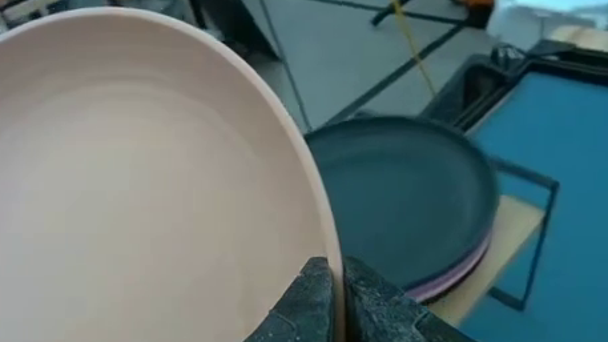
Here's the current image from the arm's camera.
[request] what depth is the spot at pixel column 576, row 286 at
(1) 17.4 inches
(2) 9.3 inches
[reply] (1)
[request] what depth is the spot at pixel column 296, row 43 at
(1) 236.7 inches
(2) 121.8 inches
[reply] (2)
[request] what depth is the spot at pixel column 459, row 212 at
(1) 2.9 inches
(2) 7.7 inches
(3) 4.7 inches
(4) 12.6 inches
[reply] (4)
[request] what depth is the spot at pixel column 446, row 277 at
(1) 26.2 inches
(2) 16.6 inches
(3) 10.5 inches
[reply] (3)
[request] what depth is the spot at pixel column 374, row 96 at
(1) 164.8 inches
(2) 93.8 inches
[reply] (2)
